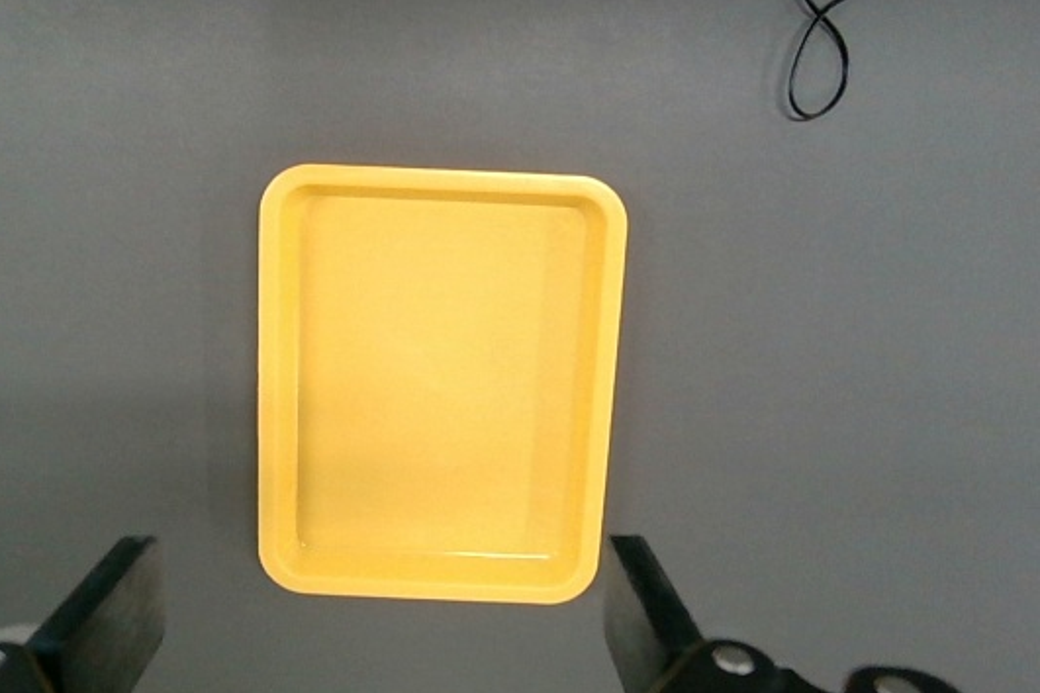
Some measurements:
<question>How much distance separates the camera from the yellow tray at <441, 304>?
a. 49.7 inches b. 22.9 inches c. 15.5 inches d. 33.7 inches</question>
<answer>b. 22.9 inches</answer>
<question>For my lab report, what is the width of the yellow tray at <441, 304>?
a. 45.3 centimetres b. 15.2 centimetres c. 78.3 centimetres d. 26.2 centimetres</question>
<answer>d. 26.2 centimetres</answer>
